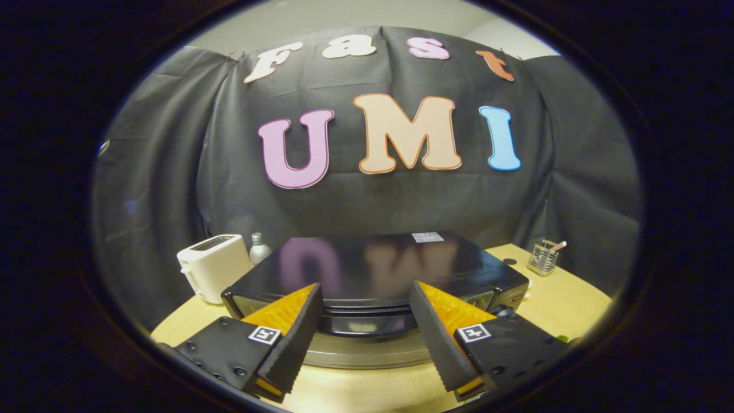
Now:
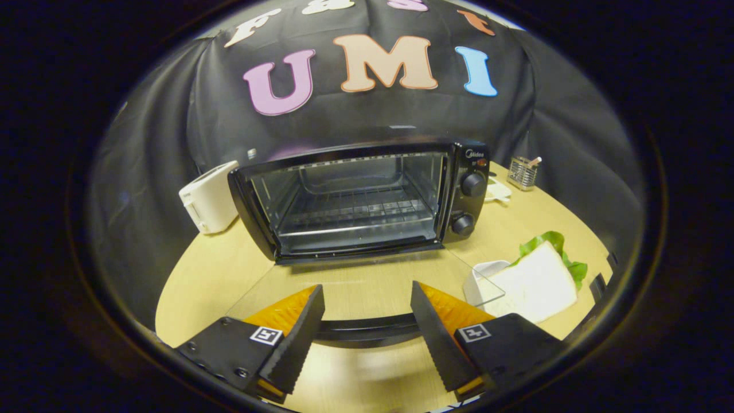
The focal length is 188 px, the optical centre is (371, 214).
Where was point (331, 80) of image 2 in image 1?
[349, 154]
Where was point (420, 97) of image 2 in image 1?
[442, 179]
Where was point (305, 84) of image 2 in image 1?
[321, 157]
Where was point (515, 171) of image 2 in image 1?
[537, 256]
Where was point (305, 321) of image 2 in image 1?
on the gripper
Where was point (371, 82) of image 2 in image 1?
[392, 162]
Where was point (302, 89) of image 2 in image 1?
[317, 163]
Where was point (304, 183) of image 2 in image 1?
hidden
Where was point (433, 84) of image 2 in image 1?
[457, 162]
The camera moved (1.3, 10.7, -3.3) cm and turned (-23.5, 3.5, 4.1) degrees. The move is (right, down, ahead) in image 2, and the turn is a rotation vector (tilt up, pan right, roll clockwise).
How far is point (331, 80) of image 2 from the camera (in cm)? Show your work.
Same point in image 1: (349, 154)
Lens distortion: too large to triangulate
Estimated depth ≈ 47.3 cm
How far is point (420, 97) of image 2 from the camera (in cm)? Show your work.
Same point in image 1: (442, 179)
Lens distortion: too large to triangulate
Estimated depth ≈ 53.3 cm
